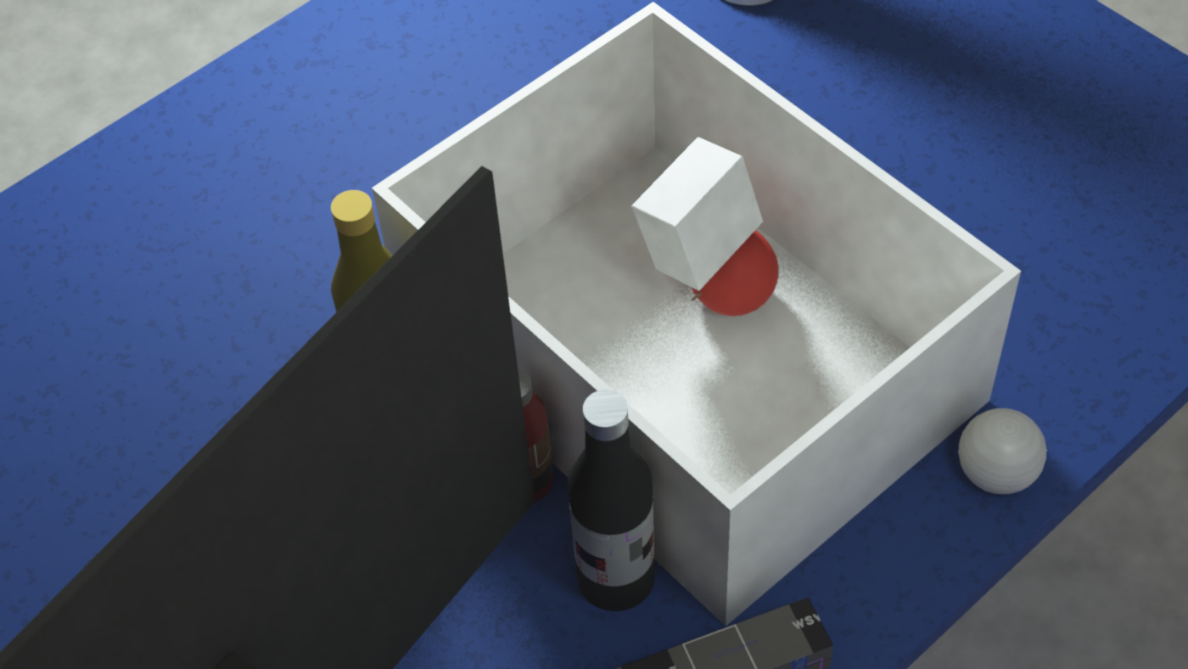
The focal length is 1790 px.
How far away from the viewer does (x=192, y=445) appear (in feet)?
4.810

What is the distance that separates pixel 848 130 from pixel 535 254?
0.318 m

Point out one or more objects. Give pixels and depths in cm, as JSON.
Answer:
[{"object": "box", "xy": [697, 213], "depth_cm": 139.7}]

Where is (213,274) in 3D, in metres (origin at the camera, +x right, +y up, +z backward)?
(-0.335, 0.053, -1.572)

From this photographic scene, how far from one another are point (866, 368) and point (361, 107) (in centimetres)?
54.7

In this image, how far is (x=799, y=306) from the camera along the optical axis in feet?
4.991

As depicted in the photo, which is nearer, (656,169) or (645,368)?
(645,368)

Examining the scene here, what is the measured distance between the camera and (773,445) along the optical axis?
4.723 feet

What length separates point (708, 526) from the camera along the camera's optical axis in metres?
1.260

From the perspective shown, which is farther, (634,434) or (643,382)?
(643,382)

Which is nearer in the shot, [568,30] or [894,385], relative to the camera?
[894,385]

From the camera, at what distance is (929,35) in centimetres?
171.2

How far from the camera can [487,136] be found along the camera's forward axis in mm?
1447

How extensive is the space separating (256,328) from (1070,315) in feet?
2.271

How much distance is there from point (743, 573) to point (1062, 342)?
37.7 cm

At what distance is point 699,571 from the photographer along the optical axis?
1.325 meters

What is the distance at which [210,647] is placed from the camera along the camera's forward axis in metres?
1.021

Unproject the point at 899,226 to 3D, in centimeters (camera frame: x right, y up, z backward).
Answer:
(23.9, 8.5, -140.0)
